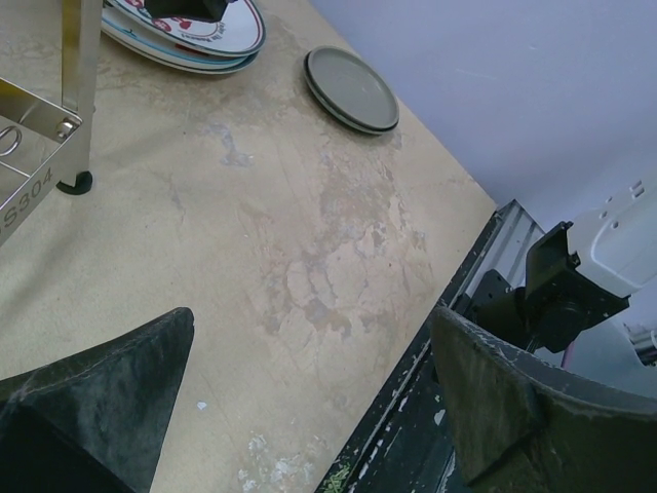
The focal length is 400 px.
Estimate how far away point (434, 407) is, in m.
0.361
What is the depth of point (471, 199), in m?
0.595
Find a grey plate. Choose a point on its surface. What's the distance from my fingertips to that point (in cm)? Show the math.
Where the fingertips would meet: pixel (311, 317), depth: about 14.8 cm
Grey plate: pixel (347, 82), depth: about 54.3 cm
Forward = object depth - fingertip depth = 54.3 - 14.8 = 39.5 cm
Right of the fingertips: about 2.7 cm
Down from the fingertips: about -25.3 cm
Total distance = sqrt(forward^2 + right^2 + down^2) = sqrt(39.5^2 + 2.7^2 + (-25.3)^2) = 47.0 cm
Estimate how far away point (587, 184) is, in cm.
58.5
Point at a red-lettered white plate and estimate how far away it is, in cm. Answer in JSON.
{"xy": [236, 36], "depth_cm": 44.1}
